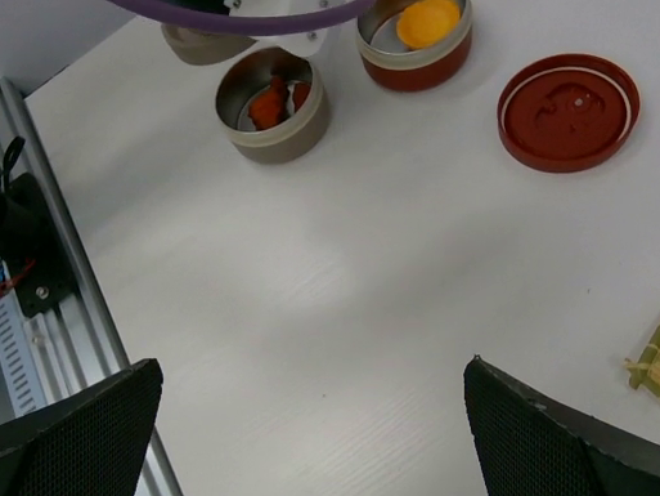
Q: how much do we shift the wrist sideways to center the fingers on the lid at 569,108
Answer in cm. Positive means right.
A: 23.2
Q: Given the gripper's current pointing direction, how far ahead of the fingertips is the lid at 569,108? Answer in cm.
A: 34.8
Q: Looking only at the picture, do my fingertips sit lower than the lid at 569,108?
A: yes
